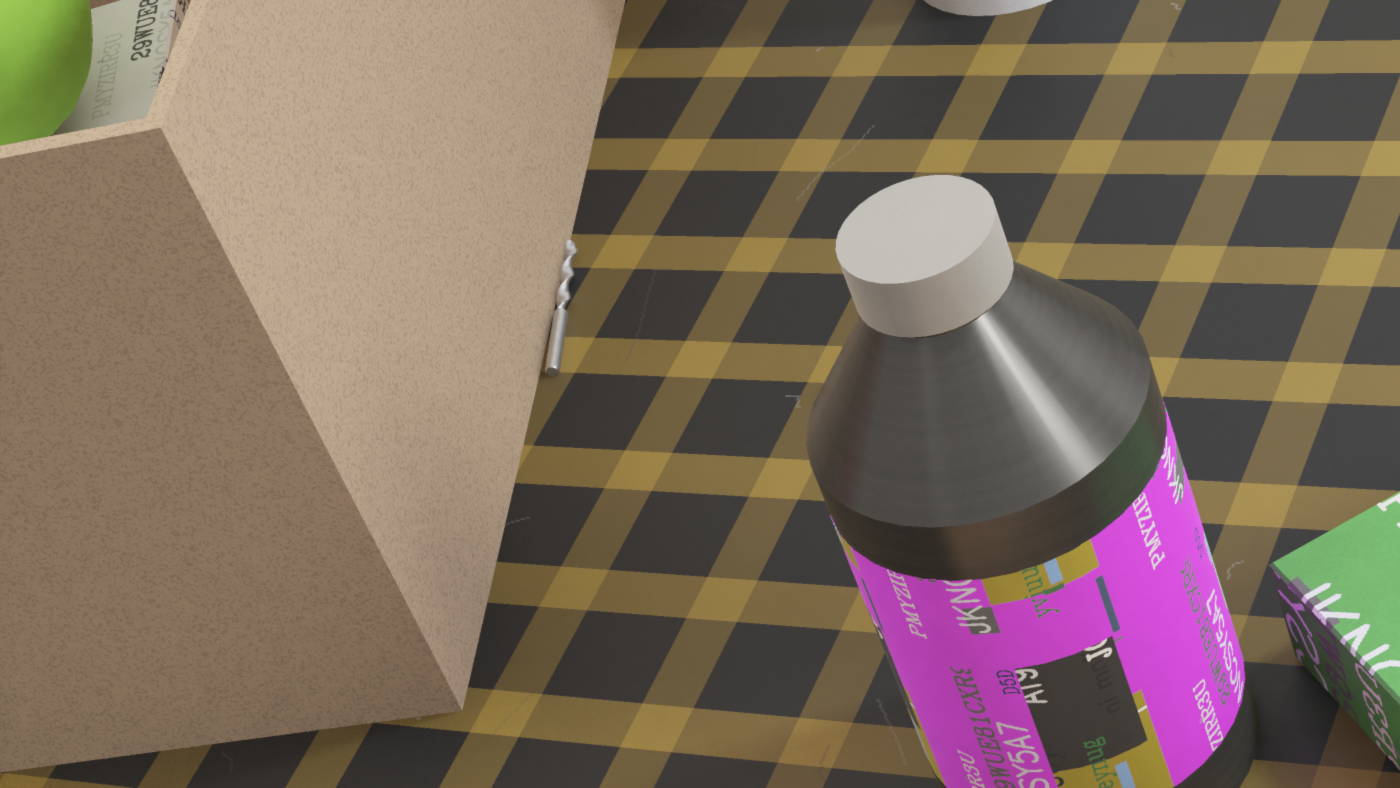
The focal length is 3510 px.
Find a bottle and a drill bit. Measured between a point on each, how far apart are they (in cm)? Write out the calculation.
Bottle: pixel (1021, 515), depth ≈ 63.7 cm
Drill bit: pixel (560, 312), depth ≈ 88.5 cm
Offset across the image ≈ 10.3 cm
Depth offset = 88.5 - 63.7 = 24.8 cm
Total distance = √(offset across the image² + depth offset²) = √(10.3² + 24.8²) = 26.9 cm
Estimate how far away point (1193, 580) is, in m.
0.673
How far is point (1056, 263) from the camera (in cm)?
84.4
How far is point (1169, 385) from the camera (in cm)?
79.9
